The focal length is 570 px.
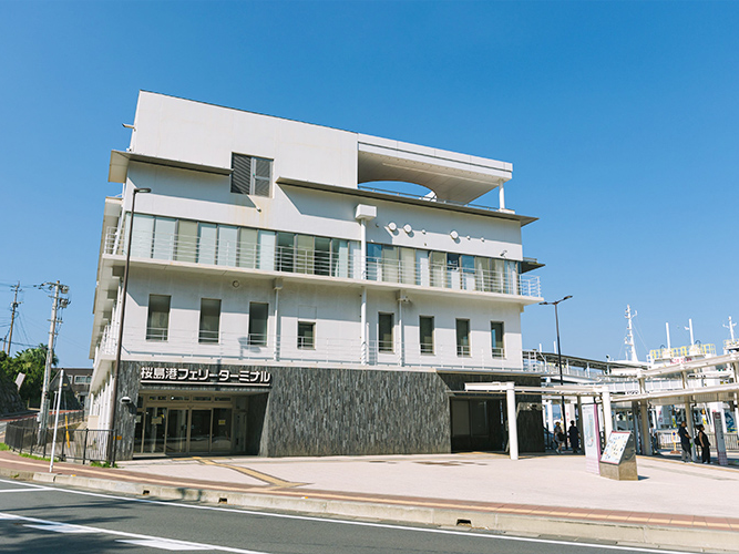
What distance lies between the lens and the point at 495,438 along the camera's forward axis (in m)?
30.6

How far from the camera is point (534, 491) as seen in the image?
44.6ft

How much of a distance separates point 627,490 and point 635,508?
11.4 feet

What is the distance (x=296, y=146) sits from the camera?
28192 mm

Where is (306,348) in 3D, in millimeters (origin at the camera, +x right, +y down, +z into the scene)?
(-2984, 3368, 26704)

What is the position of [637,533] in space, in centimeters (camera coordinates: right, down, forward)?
(398, 381, 849)

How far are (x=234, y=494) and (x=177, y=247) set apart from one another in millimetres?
15127

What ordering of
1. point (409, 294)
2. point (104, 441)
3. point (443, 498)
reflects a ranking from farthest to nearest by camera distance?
point (409, 294) → point (104, 441) → point (443, 498)

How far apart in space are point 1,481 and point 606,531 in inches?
629

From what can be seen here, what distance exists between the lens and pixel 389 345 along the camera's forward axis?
28.6 metres

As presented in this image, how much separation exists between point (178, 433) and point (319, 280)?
9.26 metres

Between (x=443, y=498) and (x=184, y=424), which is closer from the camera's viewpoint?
(x=443, y=498)

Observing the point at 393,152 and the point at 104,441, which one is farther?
the point at 393,152

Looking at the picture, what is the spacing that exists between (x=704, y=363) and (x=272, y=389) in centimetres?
1686

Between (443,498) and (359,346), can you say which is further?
(359,346)

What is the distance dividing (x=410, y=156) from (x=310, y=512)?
73.9ft

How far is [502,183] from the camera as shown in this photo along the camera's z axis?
3301cm

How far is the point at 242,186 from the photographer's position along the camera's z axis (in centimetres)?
2681

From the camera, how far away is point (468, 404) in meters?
30.2

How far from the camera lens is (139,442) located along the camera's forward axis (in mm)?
23902

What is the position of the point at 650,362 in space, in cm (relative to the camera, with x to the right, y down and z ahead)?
(3602, 1099, 7324)

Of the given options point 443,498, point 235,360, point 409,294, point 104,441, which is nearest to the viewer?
point 443,498

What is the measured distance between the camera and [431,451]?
89.6 feet
